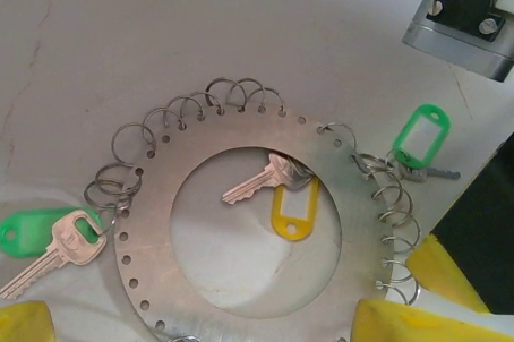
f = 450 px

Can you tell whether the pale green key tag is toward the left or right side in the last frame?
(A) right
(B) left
A
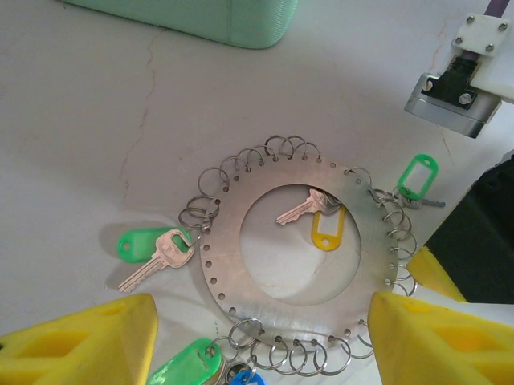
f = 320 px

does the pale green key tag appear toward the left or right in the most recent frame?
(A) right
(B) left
A
